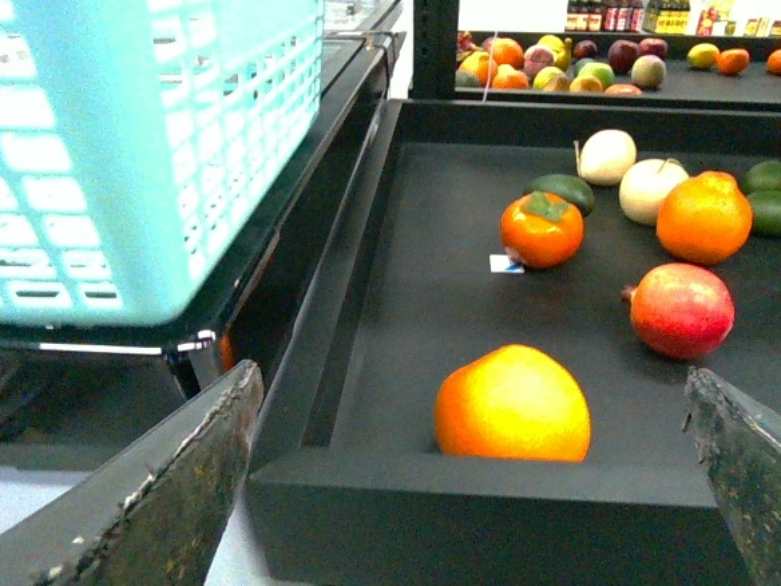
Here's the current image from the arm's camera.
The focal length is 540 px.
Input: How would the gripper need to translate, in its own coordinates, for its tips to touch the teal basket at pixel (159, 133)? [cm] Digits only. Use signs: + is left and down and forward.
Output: +10.1, -1.8, +10.8
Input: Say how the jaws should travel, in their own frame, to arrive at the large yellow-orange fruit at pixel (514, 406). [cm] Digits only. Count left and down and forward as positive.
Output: -4.4, +15.5, +15.3
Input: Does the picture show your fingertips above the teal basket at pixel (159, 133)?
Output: no
